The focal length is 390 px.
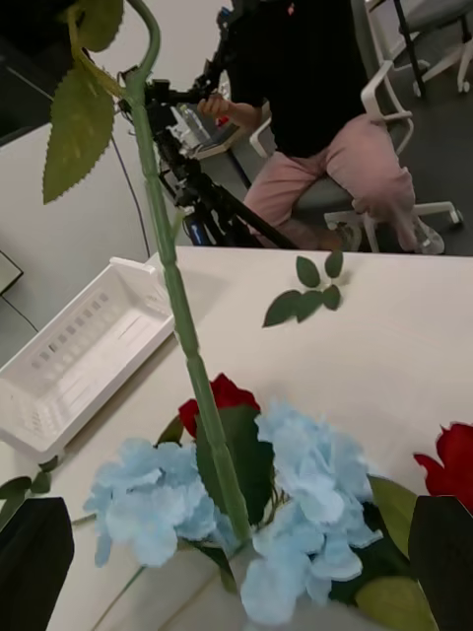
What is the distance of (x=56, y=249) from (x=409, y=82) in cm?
273.0

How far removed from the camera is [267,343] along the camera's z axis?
55.5 centimetres

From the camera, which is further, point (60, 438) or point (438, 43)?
point (438, 43)

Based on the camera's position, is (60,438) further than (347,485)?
Yes

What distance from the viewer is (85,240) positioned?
2305mm

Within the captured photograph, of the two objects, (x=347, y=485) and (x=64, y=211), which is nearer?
(x=347, y=485)

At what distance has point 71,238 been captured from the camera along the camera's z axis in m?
2.258

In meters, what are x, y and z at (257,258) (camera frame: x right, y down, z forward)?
(0.051, -0.112, 0.749)

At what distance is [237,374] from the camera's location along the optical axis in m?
0.545

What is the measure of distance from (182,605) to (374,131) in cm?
142.3

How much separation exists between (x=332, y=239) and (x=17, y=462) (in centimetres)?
138.9

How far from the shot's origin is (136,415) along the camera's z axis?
2.015ft

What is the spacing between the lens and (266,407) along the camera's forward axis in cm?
47.2

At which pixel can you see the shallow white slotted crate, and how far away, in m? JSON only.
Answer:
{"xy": [79, 366], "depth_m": 0.838}

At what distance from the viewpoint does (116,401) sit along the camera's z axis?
67.4 cm

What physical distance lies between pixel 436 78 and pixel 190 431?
10.293 feet

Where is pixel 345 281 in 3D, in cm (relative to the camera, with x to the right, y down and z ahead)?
(16.2, -5.0, 55.1)

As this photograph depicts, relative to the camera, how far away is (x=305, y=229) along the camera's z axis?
1583 mm
